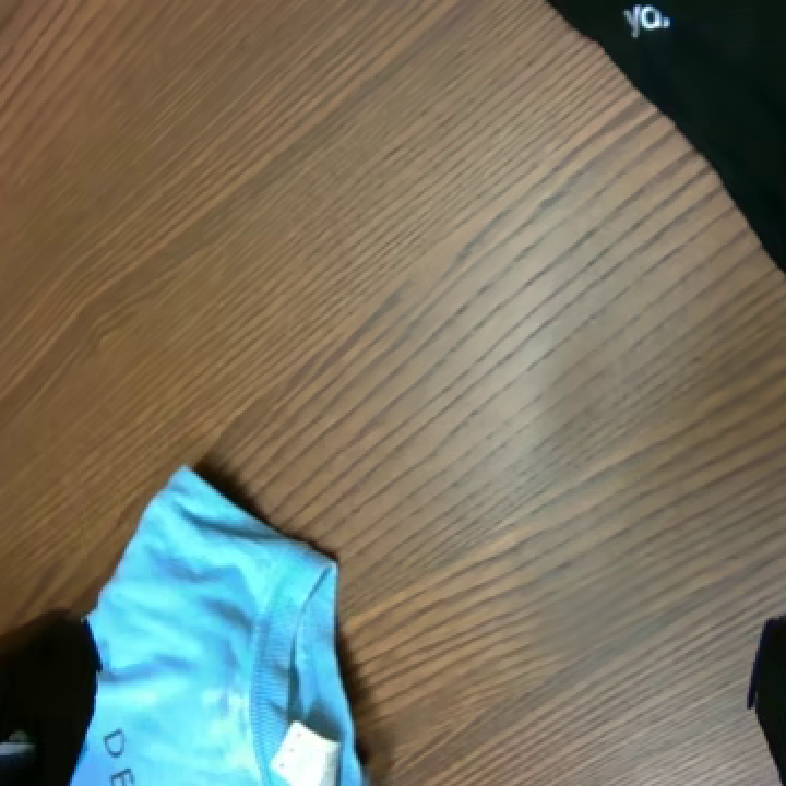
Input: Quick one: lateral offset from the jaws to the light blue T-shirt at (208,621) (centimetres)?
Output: Left by 11.0 centimeters.
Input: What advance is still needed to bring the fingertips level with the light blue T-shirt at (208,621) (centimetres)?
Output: About 20.3 centimeters.
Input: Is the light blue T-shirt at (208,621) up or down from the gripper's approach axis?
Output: Down.
